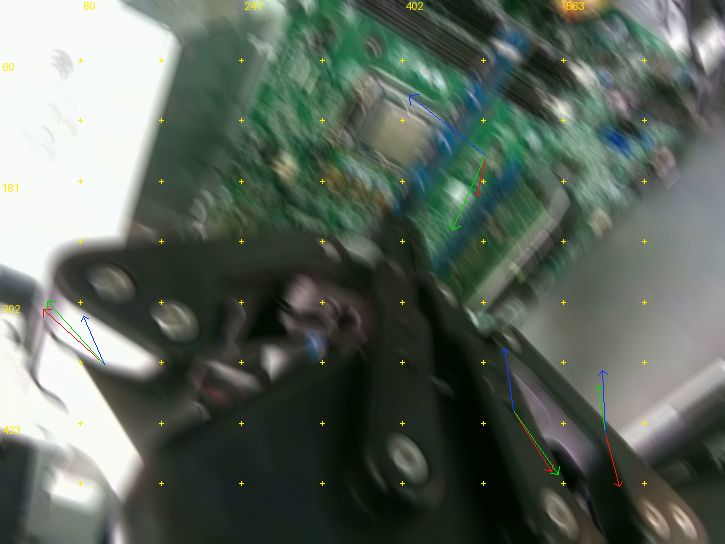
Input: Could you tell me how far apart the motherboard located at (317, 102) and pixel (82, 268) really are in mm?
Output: Just about 227 mm.
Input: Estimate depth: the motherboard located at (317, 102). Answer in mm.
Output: Estimated at 276 mm.
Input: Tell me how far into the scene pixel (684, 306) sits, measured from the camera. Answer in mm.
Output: Around 231 mm.
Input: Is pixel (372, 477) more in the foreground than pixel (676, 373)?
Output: Yep
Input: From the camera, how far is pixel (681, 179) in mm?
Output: Somewhere near 267 mm.
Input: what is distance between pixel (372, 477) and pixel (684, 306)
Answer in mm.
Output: ~239 mm
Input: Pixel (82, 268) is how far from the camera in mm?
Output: Maybe 74 mm.
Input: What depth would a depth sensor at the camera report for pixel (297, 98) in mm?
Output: 275 mm.
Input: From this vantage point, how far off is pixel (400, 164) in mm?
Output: Looks like 289 mm.
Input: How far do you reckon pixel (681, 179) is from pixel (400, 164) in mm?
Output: I'd say 170 mm.
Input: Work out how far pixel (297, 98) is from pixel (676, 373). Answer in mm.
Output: Roughly 255 mm in a straight line.
